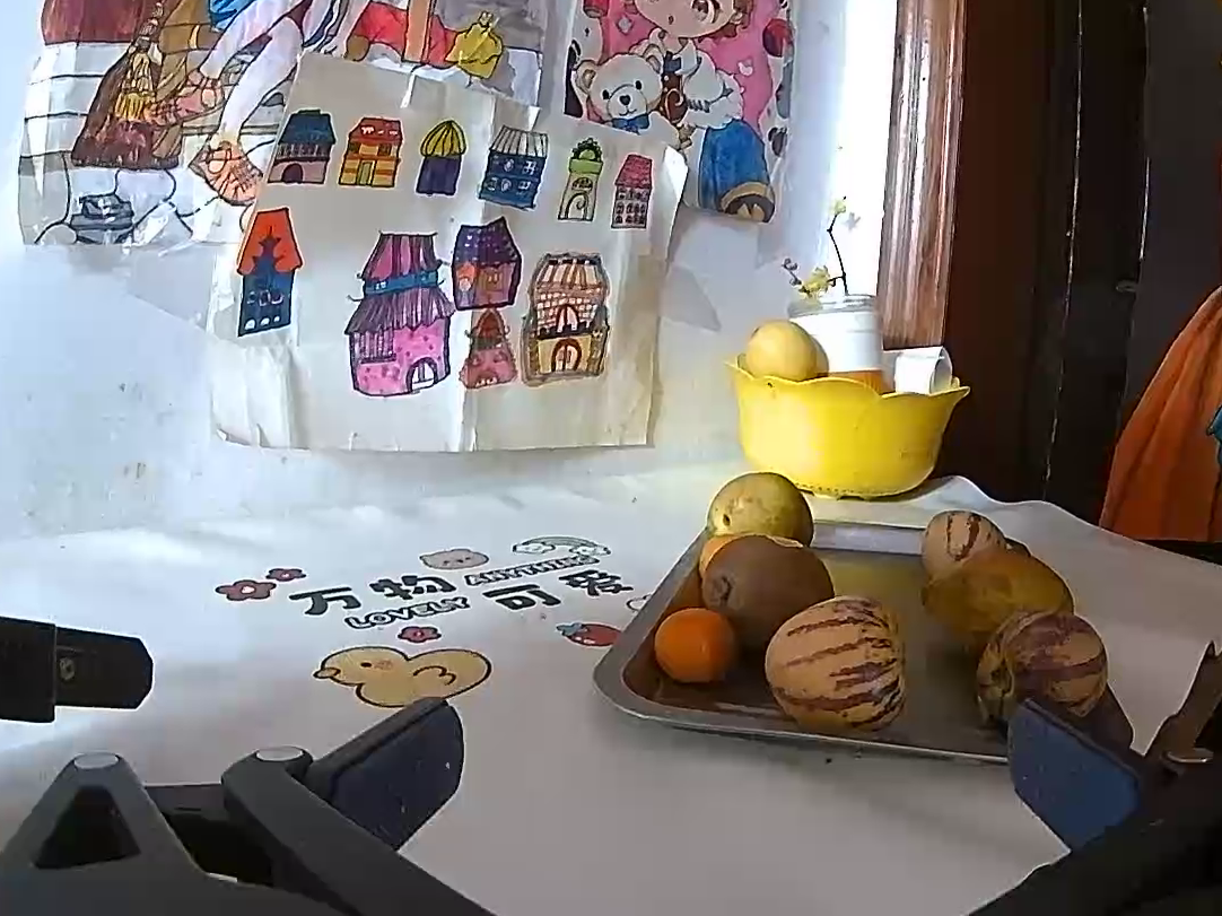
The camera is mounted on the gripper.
A rangefinder aimed at the green-yellow pear accidentally measured the small orange at (695, 645) instead. Is the resulting reading for the green-yellow pear too high or too low?
too low
If this shot were displayed unmirrored, unlike a selfie preview, is the brown kiwi on the right or left of the yellow mango?
left
If this photo were cropped to just its left half, would most of the yellow mango survive the crop?
no
